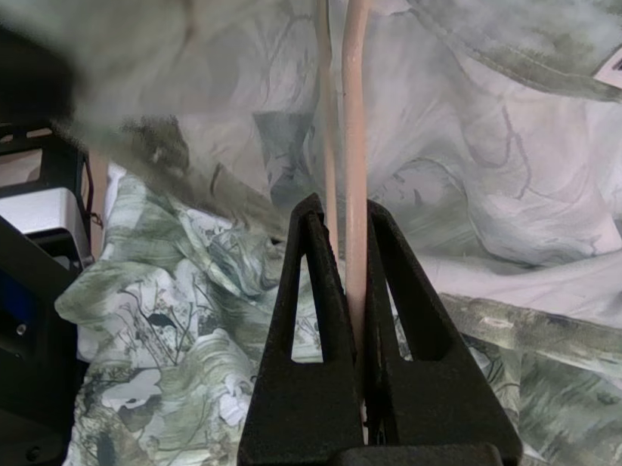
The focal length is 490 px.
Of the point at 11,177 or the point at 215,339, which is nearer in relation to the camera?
the point at 215,339

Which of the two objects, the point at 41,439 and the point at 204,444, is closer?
the point at 204,444

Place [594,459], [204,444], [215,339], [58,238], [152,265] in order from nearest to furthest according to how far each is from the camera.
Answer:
[594,459]
[204,444]
[215,339]
[152,265]
[58,238]

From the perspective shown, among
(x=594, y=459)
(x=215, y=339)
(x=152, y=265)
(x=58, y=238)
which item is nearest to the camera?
(x=594, y=459)

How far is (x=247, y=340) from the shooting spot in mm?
388

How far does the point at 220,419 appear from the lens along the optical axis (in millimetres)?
315

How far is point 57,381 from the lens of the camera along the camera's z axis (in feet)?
1.353

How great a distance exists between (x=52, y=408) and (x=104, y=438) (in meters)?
0.060

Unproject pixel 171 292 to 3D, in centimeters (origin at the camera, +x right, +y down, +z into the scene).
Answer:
(-12.0, 5.1, 41.3)

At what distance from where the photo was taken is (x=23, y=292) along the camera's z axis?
0.405 meters

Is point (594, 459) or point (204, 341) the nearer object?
point (594, 459)

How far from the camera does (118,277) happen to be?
403mm

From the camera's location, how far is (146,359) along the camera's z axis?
41.0 centimetres

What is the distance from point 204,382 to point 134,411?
0.197 feet

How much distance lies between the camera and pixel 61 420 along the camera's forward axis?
406mm

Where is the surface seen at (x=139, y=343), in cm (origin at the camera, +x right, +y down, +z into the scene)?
(-14.9, 9.6, 41.9)

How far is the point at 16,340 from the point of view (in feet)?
1.500

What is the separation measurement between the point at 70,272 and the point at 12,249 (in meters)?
0.099

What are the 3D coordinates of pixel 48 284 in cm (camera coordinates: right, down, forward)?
(-23.7, 4.7, 43.3)

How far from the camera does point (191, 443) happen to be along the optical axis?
316mm

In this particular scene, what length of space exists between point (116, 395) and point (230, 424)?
114 millimetres

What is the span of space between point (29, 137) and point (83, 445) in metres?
0.385

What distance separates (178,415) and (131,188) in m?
0.195
